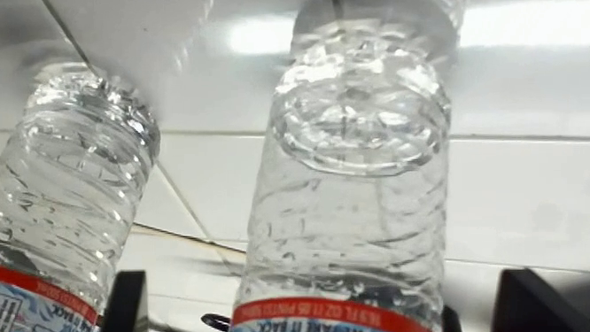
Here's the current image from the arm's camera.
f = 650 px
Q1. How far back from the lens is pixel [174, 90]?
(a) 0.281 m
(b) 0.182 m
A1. a

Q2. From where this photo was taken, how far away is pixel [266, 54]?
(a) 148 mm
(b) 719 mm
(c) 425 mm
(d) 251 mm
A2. d

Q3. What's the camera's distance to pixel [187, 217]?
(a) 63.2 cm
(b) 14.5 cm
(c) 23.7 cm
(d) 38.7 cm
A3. d

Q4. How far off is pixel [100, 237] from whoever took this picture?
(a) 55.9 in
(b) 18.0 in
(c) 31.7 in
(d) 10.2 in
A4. d

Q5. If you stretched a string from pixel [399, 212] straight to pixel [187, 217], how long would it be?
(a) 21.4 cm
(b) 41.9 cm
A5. a

